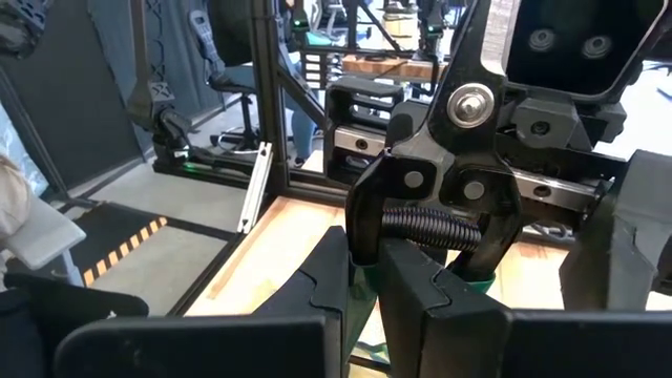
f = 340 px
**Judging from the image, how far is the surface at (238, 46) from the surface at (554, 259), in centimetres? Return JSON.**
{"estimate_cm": 171.9}

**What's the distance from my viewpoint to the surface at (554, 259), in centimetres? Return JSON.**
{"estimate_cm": 48.7}

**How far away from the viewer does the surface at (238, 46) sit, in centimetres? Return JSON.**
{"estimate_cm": 175.8}

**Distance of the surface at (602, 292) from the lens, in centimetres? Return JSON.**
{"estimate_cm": 9.7}

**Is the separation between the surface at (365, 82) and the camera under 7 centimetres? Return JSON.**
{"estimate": false}

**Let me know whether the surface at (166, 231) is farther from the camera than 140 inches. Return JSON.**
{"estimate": false}

